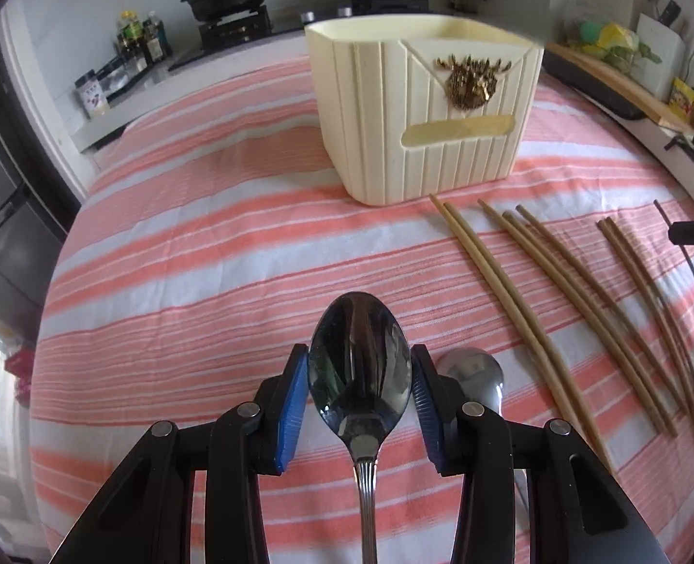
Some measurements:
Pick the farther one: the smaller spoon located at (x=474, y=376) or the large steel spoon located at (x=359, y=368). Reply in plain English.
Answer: Between the smaller spoon located at (x=474, y=376) and the large steel spoon located at (x=359, y=368), the more distant from the lens is the smaller spoon.
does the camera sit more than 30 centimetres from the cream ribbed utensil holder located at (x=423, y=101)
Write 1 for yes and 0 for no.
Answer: 0
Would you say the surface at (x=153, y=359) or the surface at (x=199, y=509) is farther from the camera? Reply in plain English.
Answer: In terms of distance to the camera, between the surface at (x=153, y=359) and the surface at (x=199, y=509) the larger belongs to the surface at (x=153, y=359).
